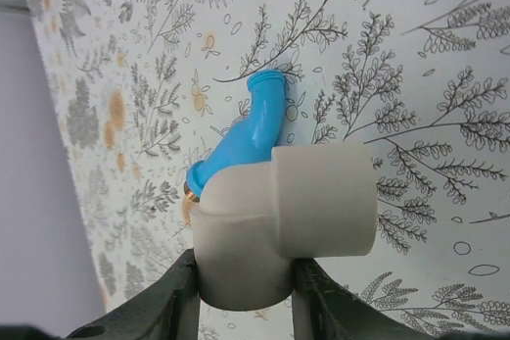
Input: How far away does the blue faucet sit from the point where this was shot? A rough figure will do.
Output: 209 mm
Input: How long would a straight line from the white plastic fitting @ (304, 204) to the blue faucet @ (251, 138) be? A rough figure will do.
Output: 99 mm
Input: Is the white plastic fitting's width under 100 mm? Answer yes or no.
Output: yes
